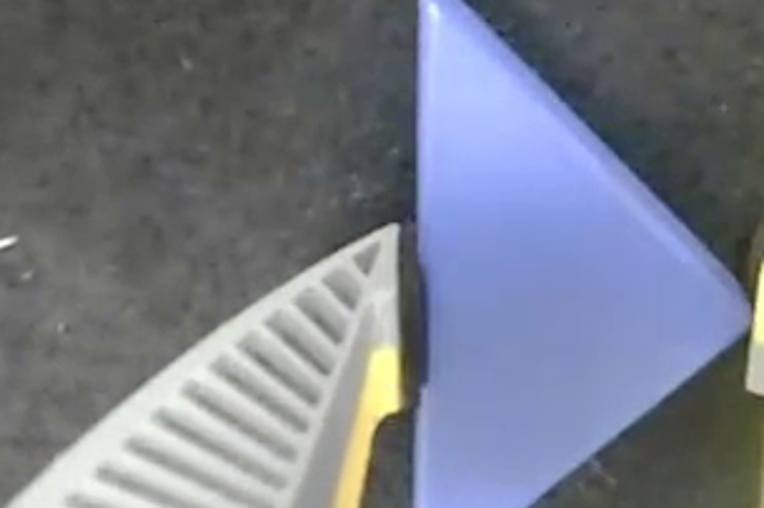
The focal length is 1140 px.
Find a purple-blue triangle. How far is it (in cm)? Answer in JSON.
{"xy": [537, 281], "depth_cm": 11.1}
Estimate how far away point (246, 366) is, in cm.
10.0
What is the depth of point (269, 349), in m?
0.102
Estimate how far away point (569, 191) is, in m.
0.108
